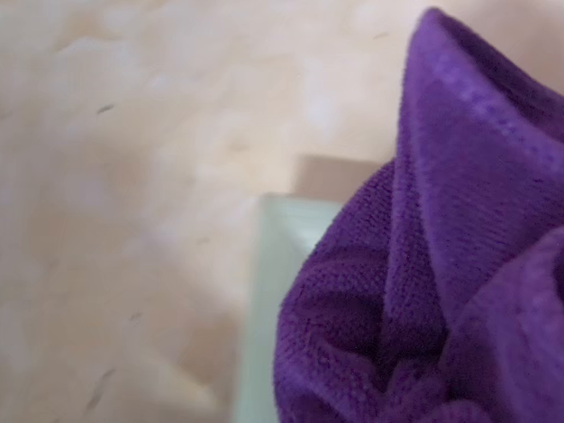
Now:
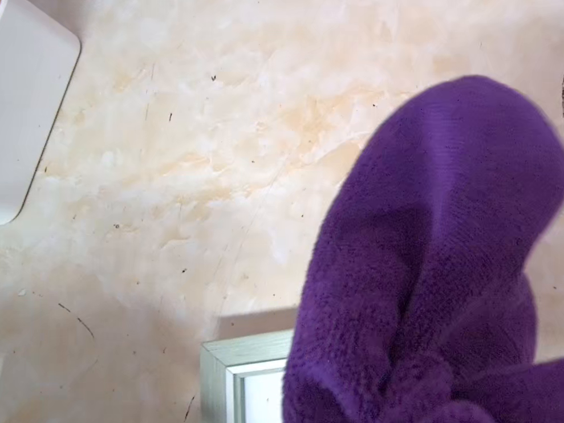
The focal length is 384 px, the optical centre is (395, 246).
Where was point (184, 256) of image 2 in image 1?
[108, 77]
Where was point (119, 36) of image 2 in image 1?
out of view
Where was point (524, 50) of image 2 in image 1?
out of view
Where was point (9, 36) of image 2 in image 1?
out of view
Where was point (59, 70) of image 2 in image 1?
out of view
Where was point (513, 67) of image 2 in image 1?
out of view
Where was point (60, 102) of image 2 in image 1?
out of view
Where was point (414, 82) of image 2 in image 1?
out of view
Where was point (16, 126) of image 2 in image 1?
out of view
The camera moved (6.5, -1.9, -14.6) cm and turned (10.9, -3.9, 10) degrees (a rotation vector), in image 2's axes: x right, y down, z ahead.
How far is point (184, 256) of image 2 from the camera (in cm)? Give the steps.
In image 1: (108, 77)
Lens distortion: small, but non-square pixels can throw off triangulation
Depth by eye ≈ 30.0 cm
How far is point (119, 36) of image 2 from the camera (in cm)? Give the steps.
In image 1: out of view, so can't triangulate
Depth by eye ≈ 36.4 cm
